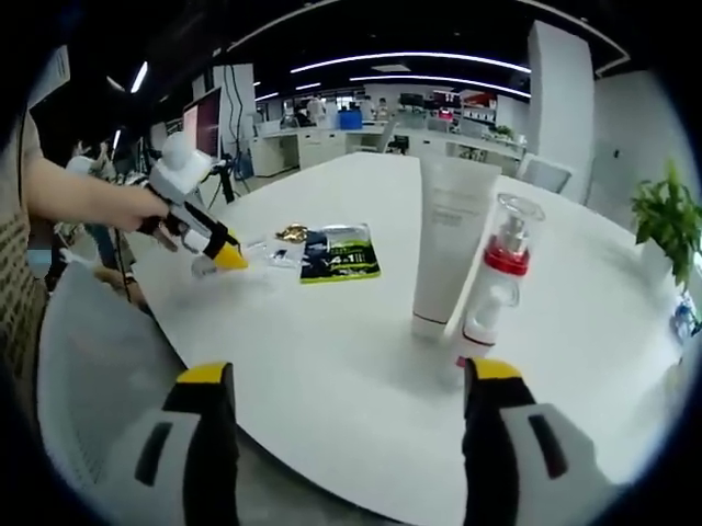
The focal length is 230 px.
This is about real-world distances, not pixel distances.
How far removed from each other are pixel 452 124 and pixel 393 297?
4866 millimetres

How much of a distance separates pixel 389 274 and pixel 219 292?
261mm

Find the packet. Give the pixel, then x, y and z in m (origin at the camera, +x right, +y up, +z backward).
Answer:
[339, 254], at (-0.016, 0.011, -0.373)

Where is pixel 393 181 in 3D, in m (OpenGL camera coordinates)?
(0.140, 0.255, -0.694)

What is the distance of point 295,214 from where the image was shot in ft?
1.704

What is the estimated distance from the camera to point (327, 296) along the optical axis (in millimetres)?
301

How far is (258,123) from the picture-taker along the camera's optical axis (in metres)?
3.226

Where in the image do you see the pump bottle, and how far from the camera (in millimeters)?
(496, 287), 129 millimeters

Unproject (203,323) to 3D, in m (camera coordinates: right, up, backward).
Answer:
(-0.200, -0.086, -0.263)

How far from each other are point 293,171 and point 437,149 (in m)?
2.469

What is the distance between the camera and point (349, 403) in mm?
184

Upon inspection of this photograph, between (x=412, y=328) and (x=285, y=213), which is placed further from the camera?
(x=285, y=213)

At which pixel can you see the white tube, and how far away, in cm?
(448, 243), 17.0 cm

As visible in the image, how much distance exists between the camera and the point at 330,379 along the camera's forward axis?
20.6cm

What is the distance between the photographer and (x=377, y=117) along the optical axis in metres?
4.470

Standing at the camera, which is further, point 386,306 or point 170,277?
point 170,277

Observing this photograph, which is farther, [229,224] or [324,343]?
[229,224]

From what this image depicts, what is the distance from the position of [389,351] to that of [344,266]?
0.511 ft

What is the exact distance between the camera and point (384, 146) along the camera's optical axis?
2005mm

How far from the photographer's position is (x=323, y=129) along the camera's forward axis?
261.3 cm
